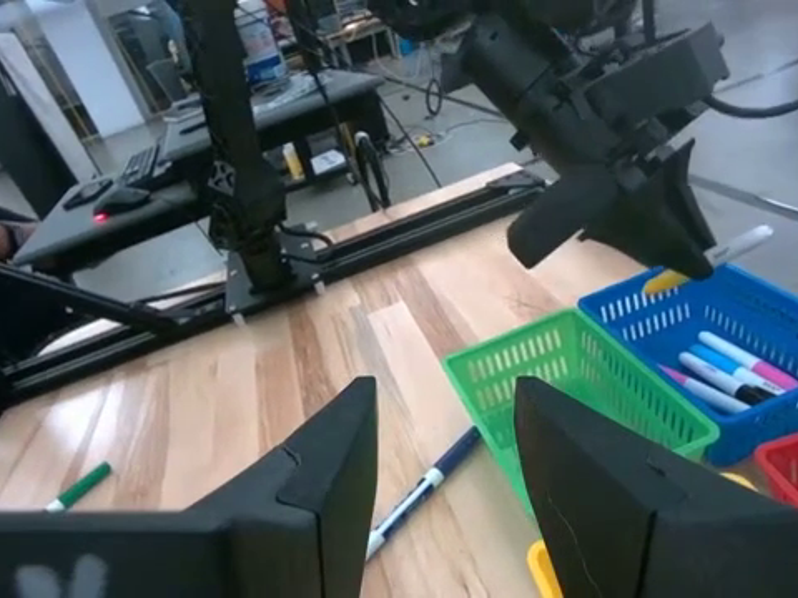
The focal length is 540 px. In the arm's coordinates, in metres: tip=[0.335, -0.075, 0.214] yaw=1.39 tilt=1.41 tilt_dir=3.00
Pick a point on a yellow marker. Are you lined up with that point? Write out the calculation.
Yellow marker: pixel (727, 251)
Going straight down, the gripper lands: below the image
Offset right in the image ≈ 0.171 m
Offset up in the image ≈ 0.212 m
Image right, in the arm's axes = (cos(yaw), sin(yaw)) = (cos(1.39), sin(1.39)) = (0.180, 0.984)
Image up, in the arm's axes = (-sin(yaw), cos(yaw)) = (-0.984, 0.180)
Move = offset right · image right + offset up · image up = 0.171 · (0.180, 0.984) + 0.212 · (-0.984, 0.180) = (-0.178, 0.206) m
Goal = tip + move = (0.335, -0.075) + (-0.178, 0.206) = (0.157, 0.131) m
Distance to move = √((-0.178)² + 0.206²) = 0.272 m
Lined up (within 0.02 m)? 0.272 ≥ 0.02, so no
